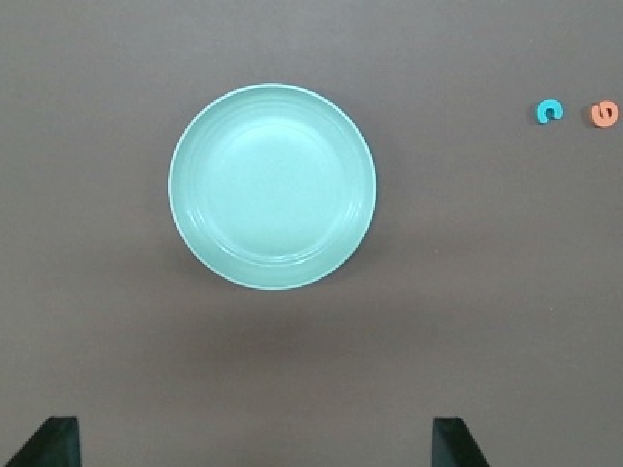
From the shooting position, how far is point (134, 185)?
1.920 ft

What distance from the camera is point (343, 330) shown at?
622 mm

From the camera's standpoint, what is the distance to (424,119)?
579 millimetres

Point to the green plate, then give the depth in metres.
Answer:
[270,185], 0.583 metres

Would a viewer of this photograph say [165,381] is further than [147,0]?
Yes

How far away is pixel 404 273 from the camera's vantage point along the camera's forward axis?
24.05 inches

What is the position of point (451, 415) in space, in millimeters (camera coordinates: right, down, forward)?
(147, 191, 643)

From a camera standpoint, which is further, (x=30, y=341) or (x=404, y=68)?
(x=30, y=341)

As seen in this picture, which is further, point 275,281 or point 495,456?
point 495,456

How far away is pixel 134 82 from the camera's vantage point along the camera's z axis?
0.565 m

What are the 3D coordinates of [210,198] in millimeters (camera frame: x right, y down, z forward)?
(-99, -35, 582)

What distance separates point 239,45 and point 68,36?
0.164 m

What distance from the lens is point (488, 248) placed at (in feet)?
1.994

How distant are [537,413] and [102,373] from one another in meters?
0.459

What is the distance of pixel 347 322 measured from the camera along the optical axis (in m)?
0.620

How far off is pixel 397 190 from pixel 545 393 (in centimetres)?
26.9

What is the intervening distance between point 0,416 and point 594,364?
2.060ft

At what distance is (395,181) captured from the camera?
59.1cm
